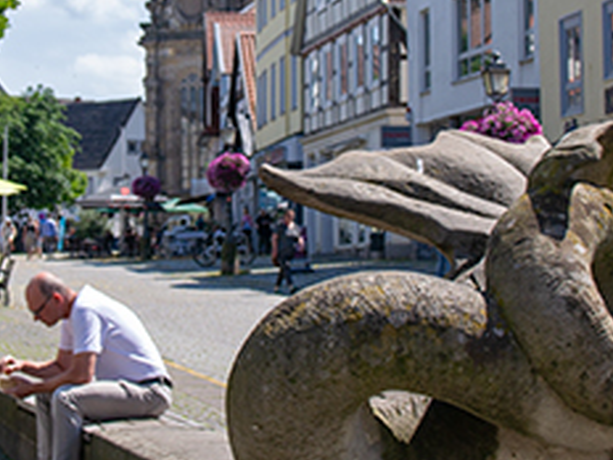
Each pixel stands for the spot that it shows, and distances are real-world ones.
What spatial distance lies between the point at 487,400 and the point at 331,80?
157 ft

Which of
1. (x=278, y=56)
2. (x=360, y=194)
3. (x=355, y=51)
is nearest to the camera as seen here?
(x=360, y=194)

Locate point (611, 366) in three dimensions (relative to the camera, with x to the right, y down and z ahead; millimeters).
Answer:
(695, 308, 3576)

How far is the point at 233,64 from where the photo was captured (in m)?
77.8

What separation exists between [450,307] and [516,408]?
0.92ft

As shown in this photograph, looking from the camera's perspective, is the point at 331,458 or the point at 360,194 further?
the point at 360,194

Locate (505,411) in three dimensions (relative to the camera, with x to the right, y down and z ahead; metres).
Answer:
(0.46, 0.42, 3.63)

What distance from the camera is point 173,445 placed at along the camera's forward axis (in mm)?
6888

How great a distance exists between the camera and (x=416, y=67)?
40827mm

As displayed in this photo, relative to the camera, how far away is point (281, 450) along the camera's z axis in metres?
3.55

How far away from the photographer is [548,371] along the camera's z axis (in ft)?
11.7

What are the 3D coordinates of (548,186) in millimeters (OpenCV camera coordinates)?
(601, -110, 3862)

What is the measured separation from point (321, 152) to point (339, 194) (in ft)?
161

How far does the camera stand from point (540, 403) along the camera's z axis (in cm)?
363

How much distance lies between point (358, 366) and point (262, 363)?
0.22 meters

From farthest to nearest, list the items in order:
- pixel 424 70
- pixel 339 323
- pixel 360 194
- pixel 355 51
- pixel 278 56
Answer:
1. pixel 278 56
2. pixel 355 51
3. pixel 424 70
4. pixel 360 194
5. pixel 339 323

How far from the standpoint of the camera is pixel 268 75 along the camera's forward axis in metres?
62.7

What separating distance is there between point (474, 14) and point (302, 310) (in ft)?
112

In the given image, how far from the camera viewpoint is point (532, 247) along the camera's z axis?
362 cm

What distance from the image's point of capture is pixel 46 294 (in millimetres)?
8234

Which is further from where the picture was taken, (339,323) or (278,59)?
(278,59)

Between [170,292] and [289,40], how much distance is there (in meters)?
26.5
